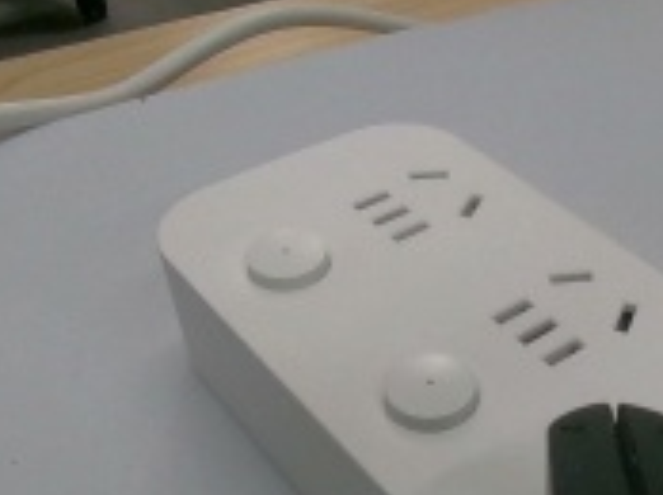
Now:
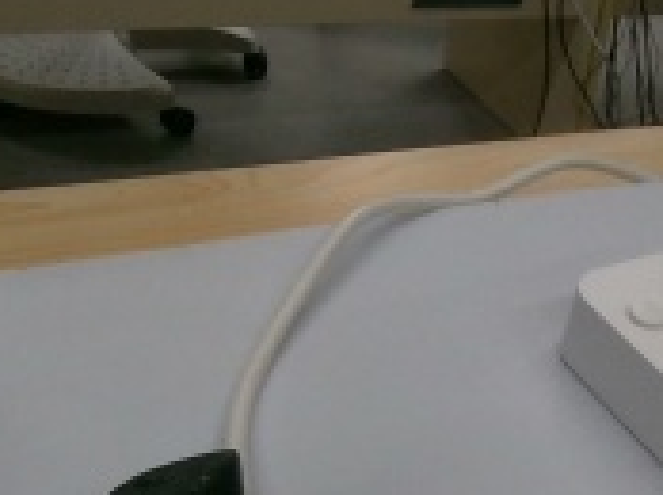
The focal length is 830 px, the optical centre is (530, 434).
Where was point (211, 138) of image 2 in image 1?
hidden
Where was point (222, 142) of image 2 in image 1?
hidden
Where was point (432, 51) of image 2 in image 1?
out of view
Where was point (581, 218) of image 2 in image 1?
[282, 102]
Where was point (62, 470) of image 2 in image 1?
out of view
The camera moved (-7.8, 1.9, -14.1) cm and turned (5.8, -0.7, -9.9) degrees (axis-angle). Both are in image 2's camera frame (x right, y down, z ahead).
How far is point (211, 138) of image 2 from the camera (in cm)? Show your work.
Same point in image 1: hidden, so can't triangulate
Depth ≈ 159.5 cm
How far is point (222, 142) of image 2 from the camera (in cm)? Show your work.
Same point in image 1: hidden, so can't triangulate
Depth ≈ 159.4 cm
